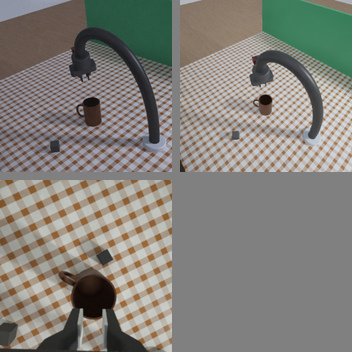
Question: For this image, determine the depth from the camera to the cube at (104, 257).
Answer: It's 29.2 centimeters away.

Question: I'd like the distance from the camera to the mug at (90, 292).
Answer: Around 32.0 centimeters.

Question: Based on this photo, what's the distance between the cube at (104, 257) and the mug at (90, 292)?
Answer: That's roughly 9.4 centimeters.

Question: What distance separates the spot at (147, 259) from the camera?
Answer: It's 32.3 centimeters away.

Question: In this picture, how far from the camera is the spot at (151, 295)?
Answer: The camera is 32.9 centimeters from the spot at (151, 295).

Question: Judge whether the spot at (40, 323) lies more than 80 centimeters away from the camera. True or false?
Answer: false

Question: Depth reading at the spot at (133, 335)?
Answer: About 33.5 centimeters.

